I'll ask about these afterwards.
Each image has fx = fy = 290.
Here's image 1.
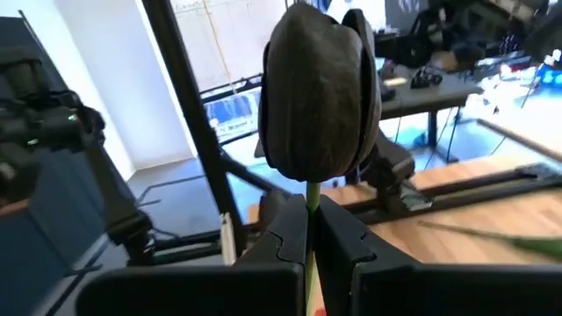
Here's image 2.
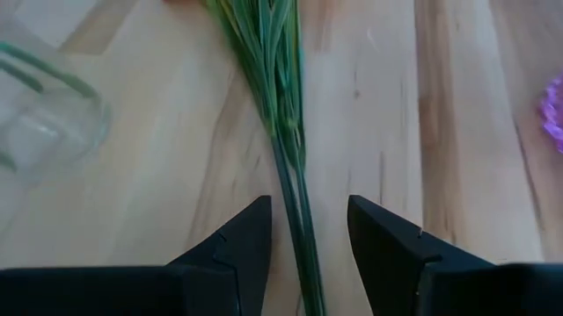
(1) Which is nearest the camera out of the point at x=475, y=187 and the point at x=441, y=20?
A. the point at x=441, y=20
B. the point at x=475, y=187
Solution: B
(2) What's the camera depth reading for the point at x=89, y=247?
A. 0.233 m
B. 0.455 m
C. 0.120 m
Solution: C
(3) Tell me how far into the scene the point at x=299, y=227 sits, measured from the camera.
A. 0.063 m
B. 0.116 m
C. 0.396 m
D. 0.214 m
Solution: B
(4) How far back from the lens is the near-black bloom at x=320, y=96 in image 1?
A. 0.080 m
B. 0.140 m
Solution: A
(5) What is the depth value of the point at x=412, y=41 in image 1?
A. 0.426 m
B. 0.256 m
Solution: A
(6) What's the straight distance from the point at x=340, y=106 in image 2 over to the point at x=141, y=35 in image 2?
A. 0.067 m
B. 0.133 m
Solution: B
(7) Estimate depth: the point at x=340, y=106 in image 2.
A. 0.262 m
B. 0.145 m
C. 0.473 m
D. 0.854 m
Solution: B
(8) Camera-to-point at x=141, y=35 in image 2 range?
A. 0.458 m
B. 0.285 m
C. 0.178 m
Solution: C
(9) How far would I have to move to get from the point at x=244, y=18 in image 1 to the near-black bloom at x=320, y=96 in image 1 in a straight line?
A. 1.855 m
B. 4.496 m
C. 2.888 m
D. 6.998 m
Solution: C
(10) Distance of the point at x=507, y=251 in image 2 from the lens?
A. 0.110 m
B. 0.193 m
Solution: A
